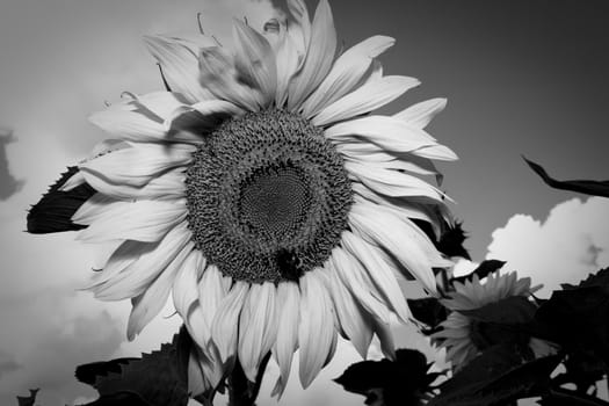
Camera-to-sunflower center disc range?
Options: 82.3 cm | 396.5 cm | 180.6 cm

82.3 cm

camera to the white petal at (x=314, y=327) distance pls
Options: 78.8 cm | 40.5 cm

78.8 cm

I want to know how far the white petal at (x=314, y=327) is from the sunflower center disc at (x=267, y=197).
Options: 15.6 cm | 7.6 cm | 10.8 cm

10.8 cm

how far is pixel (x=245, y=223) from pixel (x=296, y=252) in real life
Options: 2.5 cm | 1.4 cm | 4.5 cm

4.5 cm

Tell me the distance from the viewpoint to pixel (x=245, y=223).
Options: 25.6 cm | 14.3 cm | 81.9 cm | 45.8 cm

81.9 cm

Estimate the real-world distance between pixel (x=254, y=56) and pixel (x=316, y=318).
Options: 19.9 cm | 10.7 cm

19.9 cm

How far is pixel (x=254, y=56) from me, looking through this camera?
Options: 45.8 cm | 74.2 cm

74.2 cm

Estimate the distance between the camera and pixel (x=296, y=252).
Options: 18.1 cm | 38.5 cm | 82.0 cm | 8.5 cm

82.0 cm

